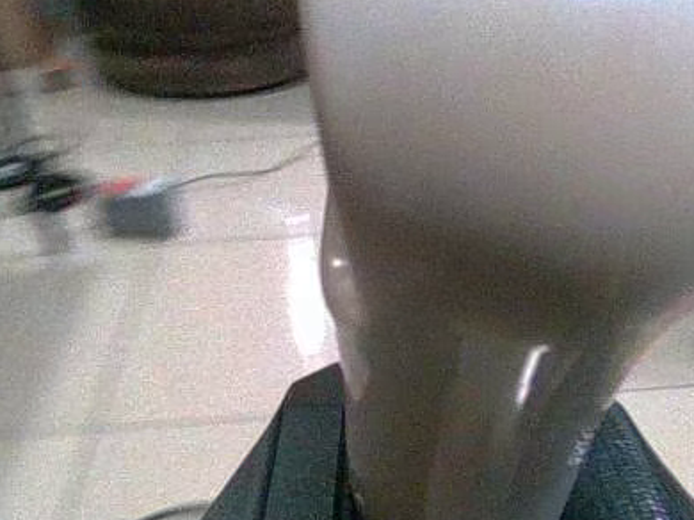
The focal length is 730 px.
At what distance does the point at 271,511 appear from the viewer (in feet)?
0.207

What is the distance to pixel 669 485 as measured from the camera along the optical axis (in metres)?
0.064

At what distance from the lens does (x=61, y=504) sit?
0.878 m

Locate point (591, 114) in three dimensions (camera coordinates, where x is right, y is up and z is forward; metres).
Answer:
(0.018, 0.010, 0.053)

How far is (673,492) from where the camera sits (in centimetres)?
6.3

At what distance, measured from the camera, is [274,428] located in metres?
0.072

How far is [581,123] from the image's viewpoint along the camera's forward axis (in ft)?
0.173

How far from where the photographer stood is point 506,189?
0.175 feet

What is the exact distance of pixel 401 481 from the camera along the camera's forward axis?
0.059 meters

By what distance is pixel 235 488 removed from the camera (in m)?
0.067

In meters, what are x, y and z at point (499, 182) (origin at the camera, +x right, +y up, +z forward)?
(0.011, 0.006, 0.053)

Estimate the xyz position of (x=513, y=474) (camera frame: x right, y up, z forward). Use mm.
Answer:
(13, -17, 55)
